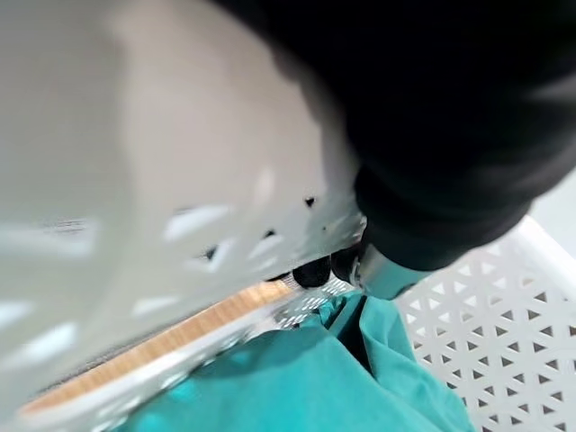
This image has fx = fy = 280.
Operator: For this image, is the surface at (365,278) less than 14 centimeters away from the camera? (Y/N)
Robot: Y
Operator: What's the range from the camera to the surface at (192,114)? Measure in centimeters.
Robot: 4 centimeters
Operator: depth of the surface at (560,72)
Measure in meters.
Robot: 0.04 meters
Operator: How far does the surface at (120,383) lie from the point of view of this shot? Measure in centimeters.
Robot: 8 centimeters
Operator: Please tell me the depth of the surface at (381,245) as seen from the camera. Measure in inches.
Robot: 3 inches
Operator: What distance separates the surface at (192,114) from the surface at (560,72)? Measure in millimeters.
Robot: 52 millimeters
